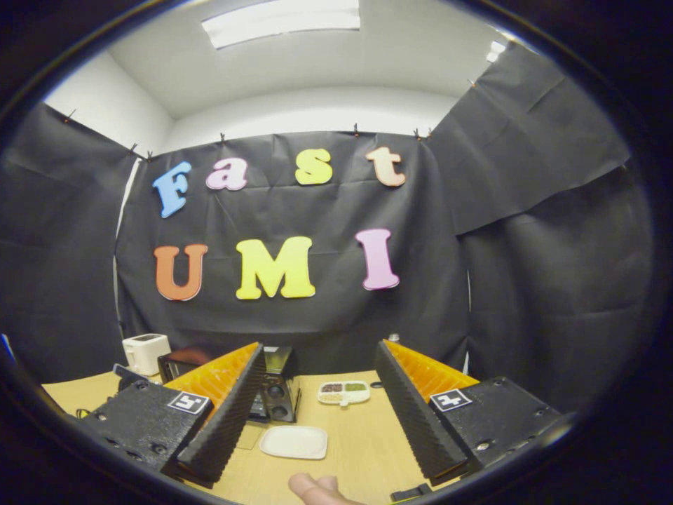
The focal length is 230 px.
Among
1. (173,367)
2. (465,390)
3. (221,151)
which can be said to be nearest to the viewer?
(465,390)

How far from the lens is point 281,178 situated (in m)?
1.02

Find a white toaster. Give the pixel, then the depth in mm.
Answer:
[146, 352], 523 mm

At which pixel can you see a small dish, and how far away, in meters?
[343, 393], 0.532 meters

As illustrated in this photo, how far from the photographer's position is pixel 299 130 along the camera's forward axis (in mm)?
1158

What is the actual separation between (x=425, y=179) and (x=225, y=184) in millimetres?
1037

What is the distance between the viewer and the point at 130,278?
2.529ft

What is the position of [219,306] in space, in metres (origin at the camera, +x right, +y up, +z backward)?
(-0.508, -0.267, -0.862)

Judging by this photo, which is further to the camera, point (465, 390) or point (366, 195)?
point (366, 195)

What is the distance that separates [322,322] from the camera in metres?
0.87

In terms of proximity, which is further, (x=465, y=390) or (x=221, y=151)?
(x=221, y=151)

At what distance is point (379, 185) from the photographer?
1.05 meters

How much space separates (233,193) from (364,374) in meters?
1.06

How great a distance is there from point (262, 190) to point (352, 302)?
0.72 meters

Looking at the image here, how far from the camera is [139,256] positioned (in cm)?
81.5

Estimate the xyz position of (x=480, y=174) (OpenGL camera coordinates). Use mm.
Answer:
(630, 381, -766)

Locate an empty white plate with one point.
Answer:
[294, 442]

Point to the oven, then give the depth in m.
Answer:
(277,393), 0.381 m

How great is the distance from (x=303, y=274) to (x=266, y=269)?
16.3 centimetres

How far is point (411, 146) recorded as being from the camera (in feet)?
3.73

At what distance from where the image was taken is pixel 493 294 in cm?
72.1
